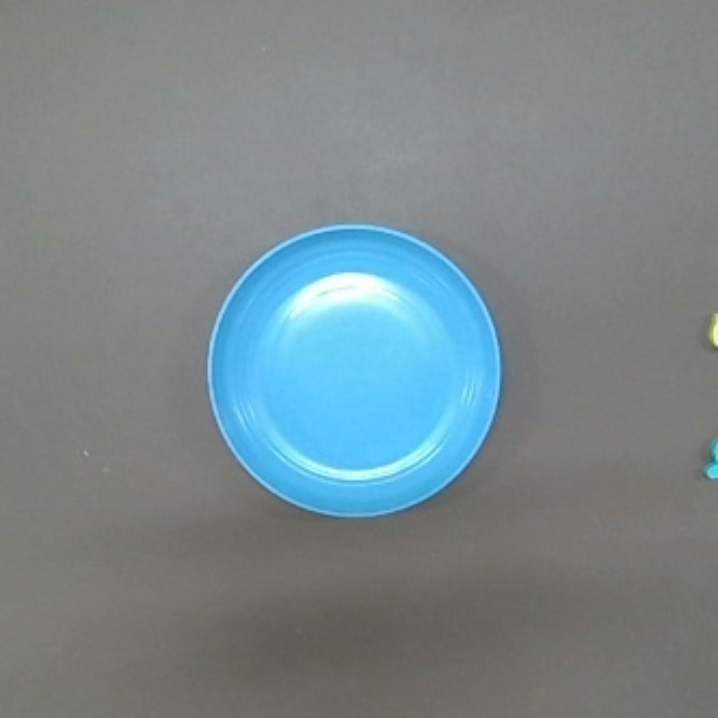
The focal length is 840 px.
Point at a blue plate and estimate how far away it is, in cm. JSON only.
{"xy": [355, 357], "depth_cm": 58.2}
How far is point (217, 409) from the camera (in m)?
0.57
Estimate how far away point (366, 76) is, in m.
0.56
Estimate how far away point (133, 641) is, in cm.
63.0
